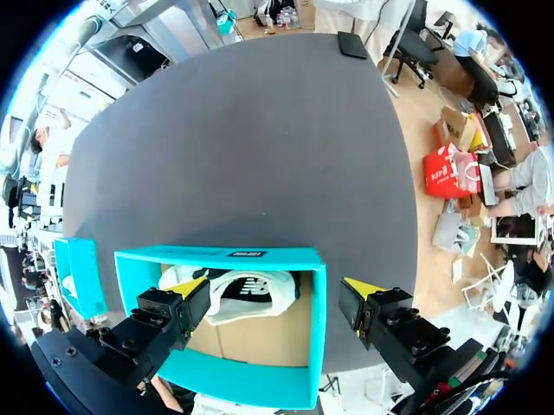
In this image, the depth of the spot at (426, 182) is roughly 96.1 centimeters.
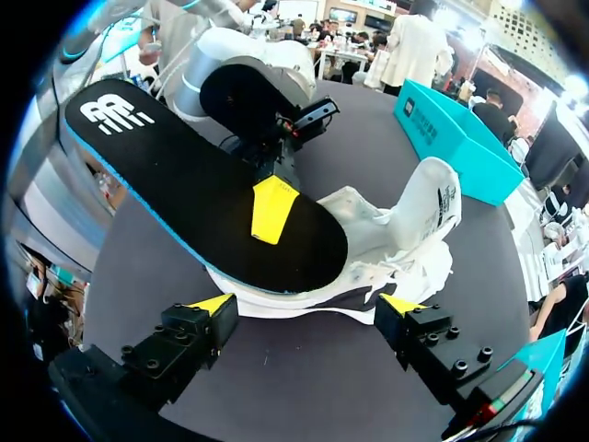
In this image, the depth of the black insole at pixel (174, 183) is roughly 7.9 centimeters.
